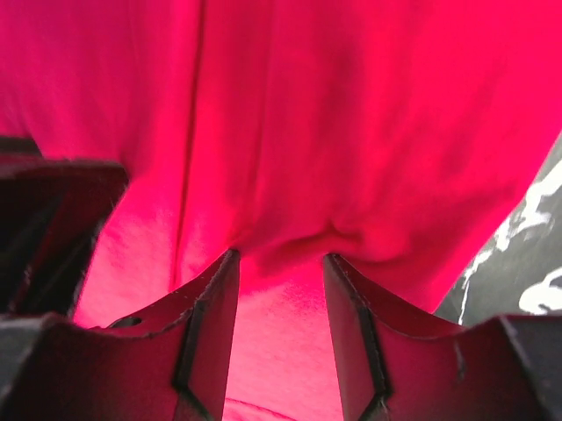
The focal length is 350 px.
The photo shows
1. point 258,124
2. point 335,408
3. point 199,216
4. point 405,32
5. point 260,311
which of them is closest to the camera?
point 405,32

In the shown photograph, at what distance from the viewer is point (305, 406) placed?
207 mm

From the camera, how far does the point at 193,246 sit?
156mm

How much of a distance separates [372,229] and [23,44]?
0.150 meters

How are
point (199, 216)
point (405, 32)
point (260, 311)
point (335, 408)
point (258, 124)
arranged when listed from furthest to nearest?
point (335, 408) > point (260, 311) > point (199, 216) > point (258, 124) > point (405, 32)

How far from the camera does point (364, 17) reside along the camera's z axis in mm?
100

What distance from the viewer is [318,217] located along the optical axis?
0.133 metres

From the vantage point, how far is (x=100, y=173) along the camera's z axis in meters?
0.127

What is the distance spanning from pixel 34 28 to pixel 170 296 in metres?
0.114

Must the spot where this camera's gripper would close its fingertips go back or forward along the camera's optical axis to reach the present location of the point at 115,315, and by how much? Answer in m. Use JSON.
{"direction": "forward", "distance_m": 0.053}

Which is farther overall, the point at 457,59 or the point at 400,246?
the point at 400,246

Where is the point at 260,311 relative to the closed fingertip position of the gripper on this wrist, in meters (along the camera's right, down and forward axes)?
(-0.010, 0.028, 0.019)

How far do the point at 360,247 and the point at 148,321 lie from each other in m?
0.084

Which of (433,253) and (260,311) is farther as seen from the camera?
(260,311)

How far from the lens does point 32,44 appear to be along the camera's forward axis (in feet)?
0.422

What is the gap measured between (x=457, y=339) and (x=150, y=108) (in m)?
0.128

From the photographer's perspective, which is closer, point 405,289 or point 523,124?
point 523,124

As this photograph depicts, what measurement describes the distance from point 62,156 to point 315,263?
0.121 meters

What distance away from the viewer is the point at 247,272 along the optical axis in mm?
151

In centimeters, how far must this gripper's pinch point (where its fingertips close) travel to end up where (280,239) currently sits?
1.3

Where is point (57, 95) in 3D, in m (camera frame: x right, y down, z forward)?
(-0.092, -0.048, 0.137)

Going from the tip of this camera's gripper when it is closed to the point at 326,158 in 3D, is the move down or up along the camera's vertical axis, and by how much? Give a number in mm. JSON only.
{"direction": "up", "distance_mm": 39}

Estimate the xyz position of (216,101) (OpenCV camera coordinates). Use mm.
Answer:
(-25, -41, 124)

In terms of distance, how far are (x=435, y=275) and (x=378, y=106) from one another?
69mm

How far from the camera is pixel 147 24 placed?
0.117 m

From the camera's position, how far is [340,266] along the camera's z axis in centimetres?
12.4

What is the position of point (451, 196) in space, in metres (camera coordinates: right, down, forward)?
(0.058, -0.006, 0.118)
